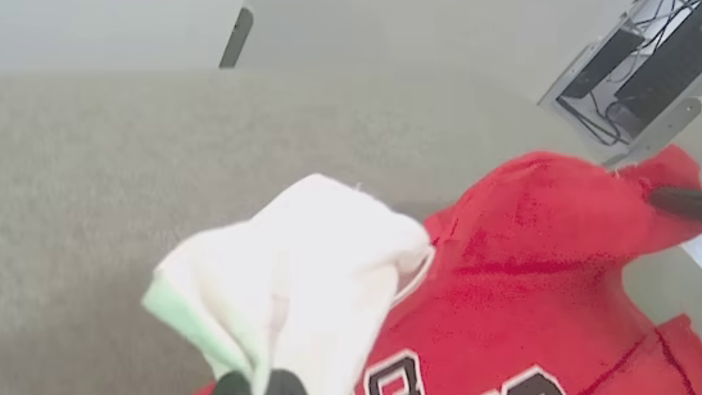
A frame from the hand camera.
Estimate the real-world distance between the surface at (x=102, y=177) and the surface at (x=94, y=27). In centimetres, please. Round it. Tell me briefly. The distance is about 34 centimeters.
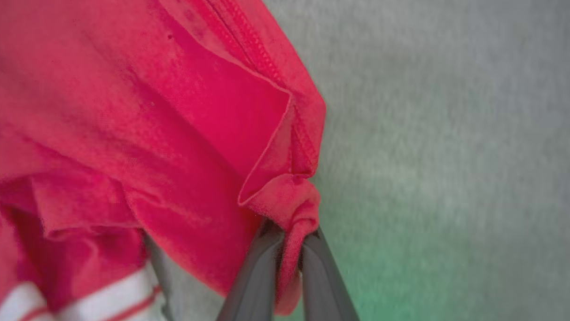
Estimate the real-world distance between the surface at (x=502, y=228) and the surface at (x=495, y=108). In centimetres, please. Round it. Tell me briefly. The distance is about 6 centimeters.
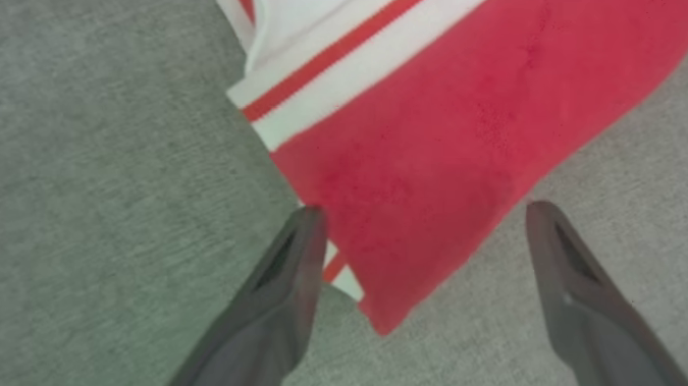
Estimate the real-world distance between the surface at (x=115, y=365) and the surface at (x=527, y=377). In centimetres, please. Round it. Tell me briefly. The distance is about 11 centimeters.
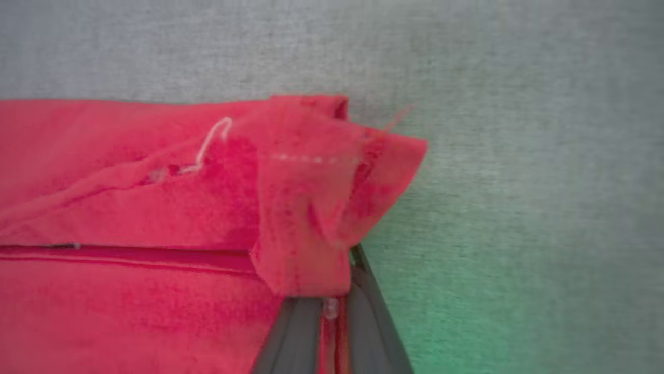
Estimate the real-world distance between the surface at (x=106, y=137) and the surface at (x=503, y=162). In centimetres, please. Round it. Tell me briefly. The distance is about 16 centimeters.
